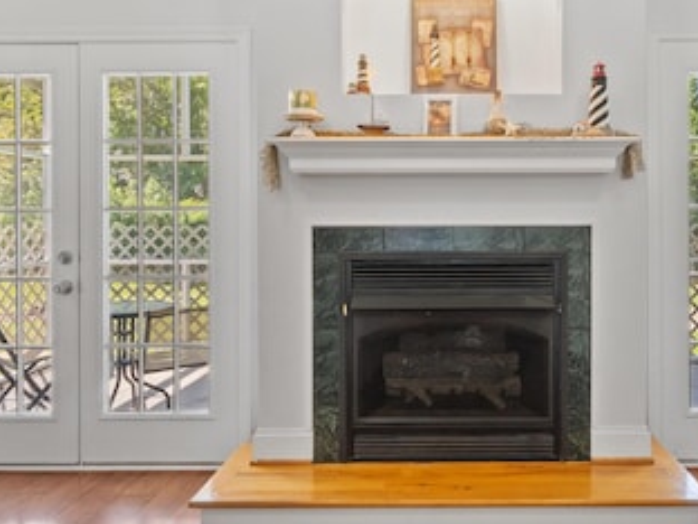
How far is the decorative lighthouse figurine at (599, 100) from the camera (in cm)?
316.4
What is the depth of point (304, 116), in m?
3.113
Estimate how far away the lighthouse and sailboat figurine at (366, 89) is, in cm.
325.8
